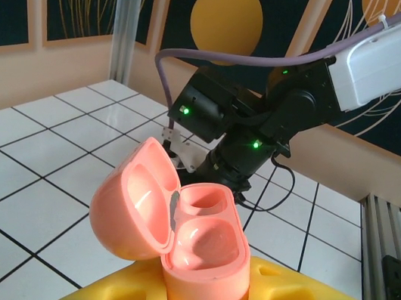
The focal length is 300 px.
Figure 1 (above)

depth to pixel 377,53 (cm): 26.3
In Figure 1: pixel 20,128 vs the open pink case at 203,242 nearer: open pink case at 203,242
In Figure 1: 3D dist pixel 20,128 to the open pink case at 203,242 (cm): 56.4
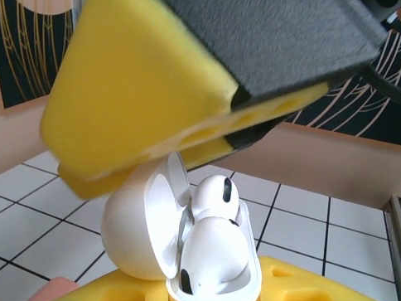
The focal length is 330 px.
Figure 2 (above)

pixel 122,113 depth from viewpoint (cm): 6.1
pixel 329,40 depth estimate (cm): 6.4
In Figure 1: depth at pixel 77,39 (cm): 68.7
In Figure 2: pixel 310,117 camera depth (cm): 67.5
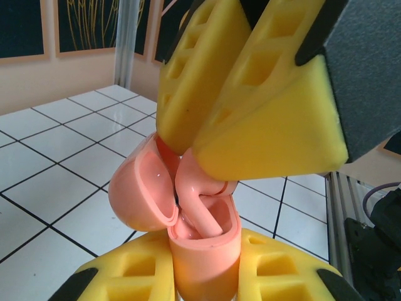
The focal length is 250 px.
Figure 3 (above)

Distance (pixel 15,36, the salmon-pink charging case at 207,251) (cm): 62.8
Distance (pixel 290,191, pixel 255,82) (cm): 54.8
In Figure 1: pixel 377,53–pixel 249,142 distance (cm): 14.1
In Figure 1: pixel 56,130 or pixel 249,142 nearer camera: pixel 249,142
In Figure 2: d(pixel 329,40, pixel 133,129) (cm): 4.2
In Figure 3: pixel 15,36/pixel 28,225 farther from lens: pixel 15,36
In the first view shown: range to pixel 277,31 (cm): 66.7
